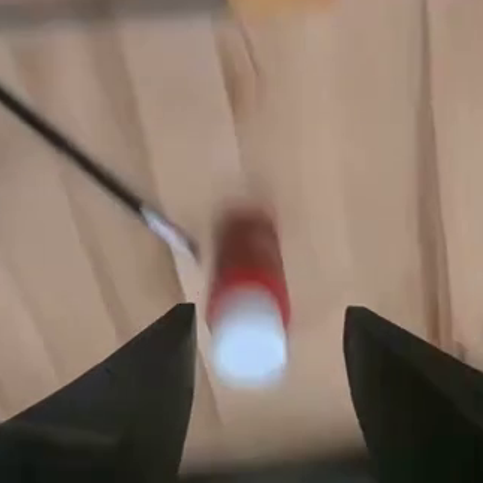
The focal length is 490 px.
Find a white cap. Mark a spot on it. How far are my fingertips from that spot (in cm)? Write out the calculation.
Where the fingertips would meet: pixel (278, 335), depth ≈ 10.9 cm
White cap: pixel (250, 341), depth ≈ 16.8 cm
Ahead = object depth − fingertip depth = 16.8 − 10.9 = 5.9 cm
Right of the fingertips ≈ -0.4 cm
Down from the fingertips ≈ 1.2 cm
Total distance = √(ahead² + right² + down²) = √(5.9² + (-0.4)² + 1.2²) = 6.0 cm
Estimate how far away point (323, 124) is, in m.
0.23
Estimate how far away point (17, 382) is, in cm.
30.2
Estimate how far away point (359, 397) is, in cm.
9.6
